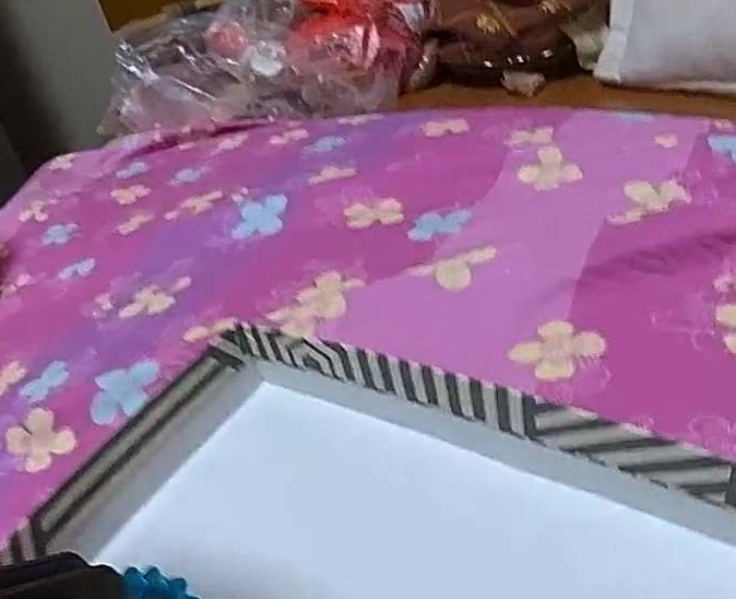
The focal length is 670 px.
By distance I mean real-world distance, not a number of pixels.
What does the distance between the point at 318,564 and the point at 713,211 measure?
0.888ft

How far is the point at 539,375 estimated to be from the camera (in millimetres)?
281

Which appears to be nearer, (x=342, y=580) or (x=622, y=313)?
(x=342, y=580)

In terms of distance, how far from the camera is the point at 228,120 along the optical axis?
0.77 metres

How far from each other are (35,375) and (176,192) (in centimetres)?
26.2

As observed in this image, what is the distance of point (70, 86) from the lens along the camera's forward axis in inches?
59.12

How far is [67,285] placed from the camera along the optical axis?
513 millimetres

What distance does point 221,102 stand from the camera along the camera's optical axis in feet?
2.72

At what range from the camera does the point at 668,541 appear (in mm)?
191

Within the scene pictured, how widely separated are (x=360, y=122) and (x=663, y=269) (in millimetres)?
397

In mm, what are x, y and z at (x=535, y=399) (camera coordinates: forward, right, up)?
(212, 54, -31)

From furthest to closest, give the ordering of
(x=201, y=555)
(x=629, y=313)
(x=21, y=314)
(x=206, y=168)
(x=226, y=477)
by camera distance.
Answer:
(x=206, y=168)
(x=21, y=314)
(x=629, y=313)
(x=226, y=477)
(x=201, y=555)

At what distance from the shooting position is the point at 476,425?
237mm

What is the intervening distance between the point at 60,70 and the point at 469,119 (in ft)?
4.26

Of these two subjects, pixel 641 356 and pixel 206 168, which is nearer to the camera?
pixel 641 356

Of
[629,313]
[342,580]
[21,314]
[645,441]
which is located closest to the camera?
[645,441]

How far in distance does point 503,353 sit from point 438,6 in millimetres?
619

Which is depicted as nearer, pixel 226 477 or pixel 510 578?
pixel 510 578

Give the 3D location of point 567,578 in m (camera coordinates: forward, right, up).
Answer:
(0.192, 0.063, -0.085)

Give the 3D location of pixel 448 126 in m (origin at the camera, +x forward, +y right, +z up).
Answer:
(0.580, 0.068, 0.155)

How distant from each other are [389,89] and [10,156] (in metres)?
0.98

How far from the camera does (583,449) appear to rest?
20.8 cm

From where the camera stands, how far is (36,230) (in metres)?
0.64
